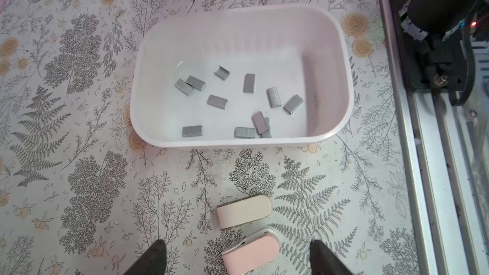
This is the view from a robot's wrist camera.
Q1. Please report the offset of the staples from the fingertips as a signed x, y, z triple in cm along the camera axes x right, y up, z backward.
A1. (-3.2, 10.0, -18.4)

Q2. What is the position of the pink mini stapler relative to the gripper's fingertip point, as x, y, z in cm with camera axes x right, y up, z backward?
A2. (1.3, -6.1, -10.6)

